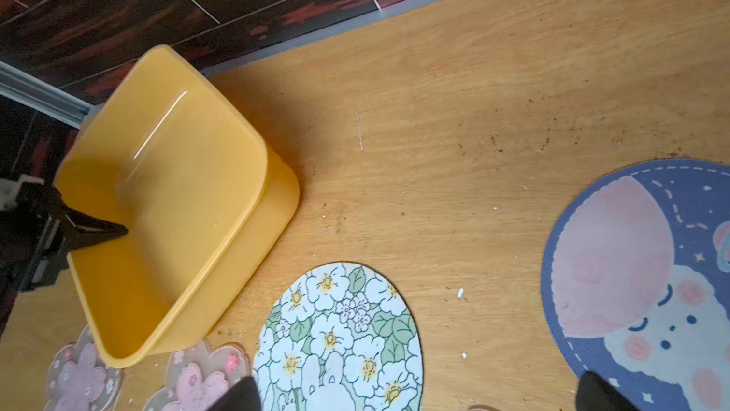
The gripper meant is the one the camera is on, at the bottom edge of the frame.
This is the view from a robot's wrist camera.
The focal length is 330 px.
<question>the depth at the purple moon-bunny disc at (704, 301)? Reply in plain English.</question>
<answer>The scene depth at the purple moon-bunny disc at (704, 301) is 213 millimeters.</answer>
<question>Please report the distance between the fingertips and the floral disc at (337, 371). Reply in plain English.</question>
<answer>The floral disc at (337, 371) is located 225 millimeters from the end effector's fingertips.</answer>
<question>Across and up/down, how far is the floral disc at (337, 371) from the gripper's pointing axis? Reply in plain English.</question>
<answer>The in-plane displacement from the gripper axis to the floral disc at (337, 371) amounts to 63 millimeters to the left and 166 millimeters down.</answer>
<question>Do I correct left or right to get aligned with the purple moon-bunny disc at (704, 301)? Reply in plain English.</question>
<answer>Relative to the end effector, the purple moon-bunny disc at (704, 301) falls on the right.</answer>
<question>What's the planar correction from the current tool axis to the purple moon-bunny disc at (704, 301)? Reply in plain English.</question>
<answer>To center the purple moon-bunny disc at (704, 301) on the tool axis, the gripper moves 195 millimeters to the right and 58 millimeters down.</answer>
